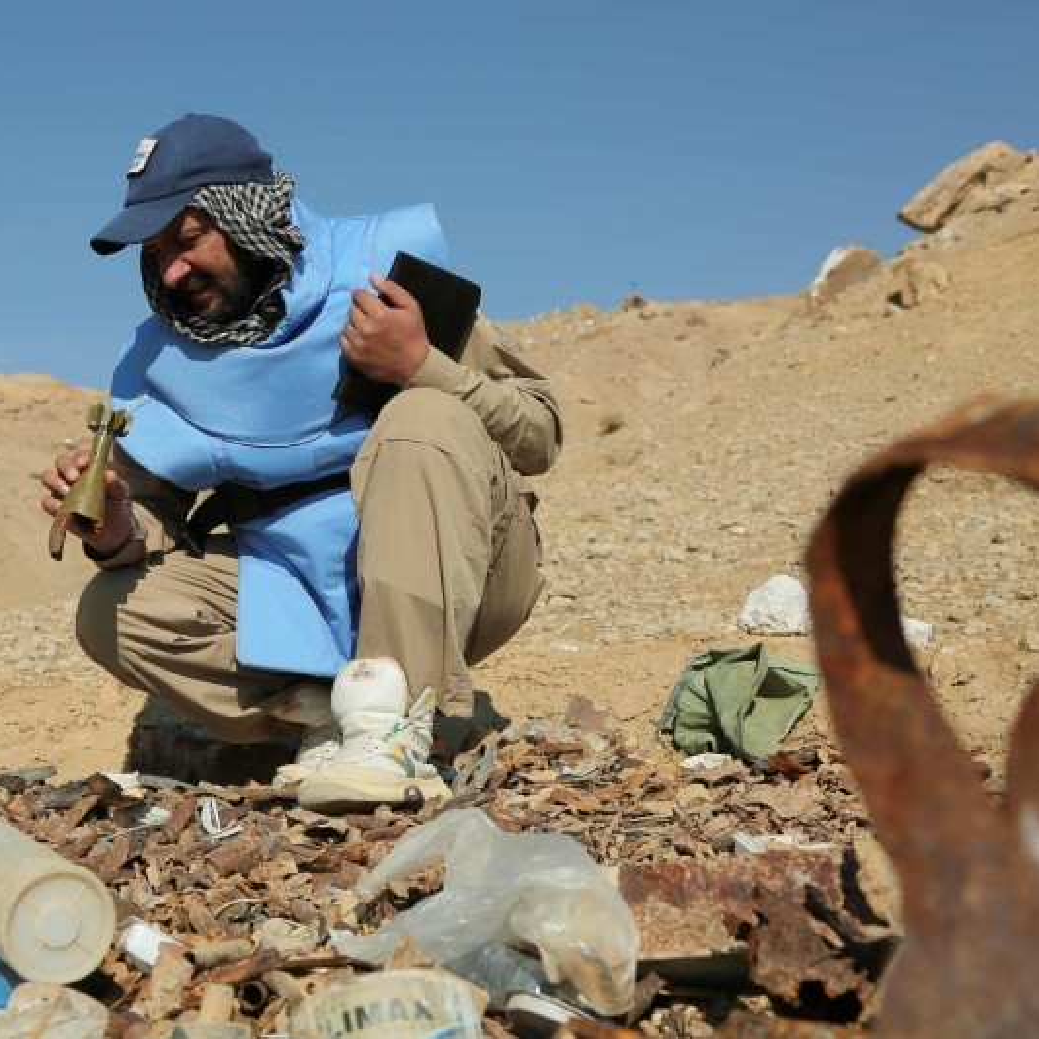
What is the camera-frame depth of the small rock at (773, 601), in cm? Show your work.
Opposite edges: (738, 614), (809, 614)
Real size across the view: about 25.7 cm
Size in the image = 809 - 738 = 71 px
Focal length: about 1530 px
Distance = focal length * real size / size in the image = 1530 * 25.7 / 71 = 553.8 cm
